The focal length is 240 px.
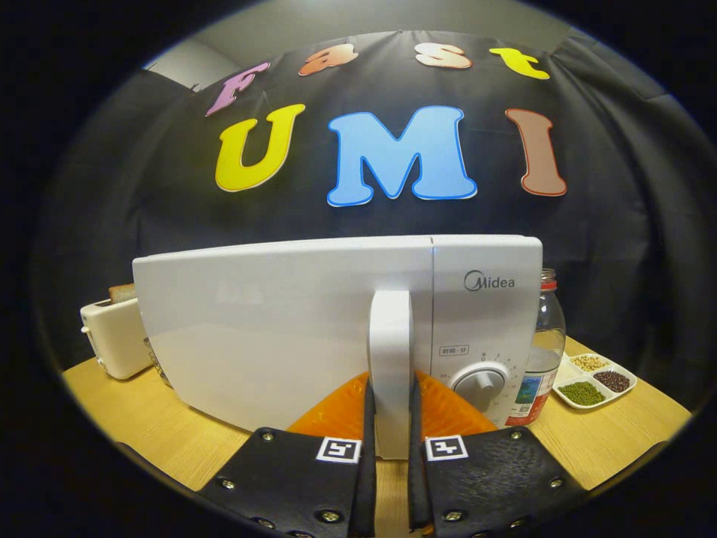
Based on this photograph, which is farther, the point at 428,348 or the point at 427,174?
the point at 427,174

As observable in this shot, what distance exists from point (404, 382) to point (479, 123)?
63.4 centimetres

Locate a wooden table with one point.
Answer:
[154, 433]

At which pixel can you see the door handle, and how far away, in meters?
(390, 365), 0.107 meters

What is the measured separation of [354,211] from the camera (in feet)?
1.74

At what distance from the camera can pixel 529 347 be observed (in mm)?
123

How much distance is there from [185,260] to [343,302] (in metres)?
0.13

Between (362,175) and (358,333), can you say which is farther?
(362,175)

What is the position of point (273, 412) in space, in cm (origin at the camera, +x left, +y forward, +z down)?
(7.6, 16.1, 13.4)

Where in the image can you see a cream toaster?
[110,336]

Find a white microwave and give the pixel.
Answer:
(296, 329)

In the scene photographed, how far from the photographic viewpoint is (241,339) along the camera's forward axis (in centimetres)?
15.2

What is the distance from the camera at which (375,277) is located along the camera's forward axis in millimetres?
130

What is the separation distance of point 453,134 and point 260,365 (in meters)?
0.60

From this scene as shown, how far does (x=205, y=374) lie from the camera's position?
17.1cm

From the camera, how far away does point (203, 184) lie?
0.61 meters

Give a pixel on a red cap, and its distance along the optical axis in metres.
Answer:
(549, 286), 0.149 metres

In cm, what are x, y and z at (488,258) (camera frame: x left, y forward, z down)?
(-7.0, 11.8, -0.7)

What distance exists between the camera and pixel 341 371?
14.2 centimetres

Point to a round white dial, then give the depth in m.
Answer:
(480, 386), 0.123 m

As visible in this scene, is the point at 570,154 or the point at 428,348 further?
the point at 570,154

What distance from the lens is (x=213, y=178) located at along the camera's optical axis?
0.60 metres

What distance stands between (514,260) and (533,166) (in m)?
0.53
